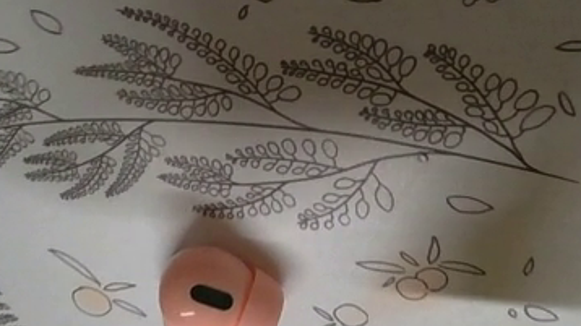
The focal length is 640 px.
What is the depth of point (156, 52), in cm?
9.6
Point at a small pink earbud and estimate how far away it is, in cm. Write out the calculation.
Pixel: (215, 295)
Edge pixels: (165, 315), (282, 298)
Size in pixels = √((282 − 165)² + (315 − 298)²) = 118 px
True size ≈ 2.0 cm
Distance from the camera = focal length × true size / size in pixels = 640 × 2.0 / 118 = 10.8 cm
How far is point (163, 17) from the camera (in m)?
0.09
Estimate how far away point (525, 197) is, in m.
0.09
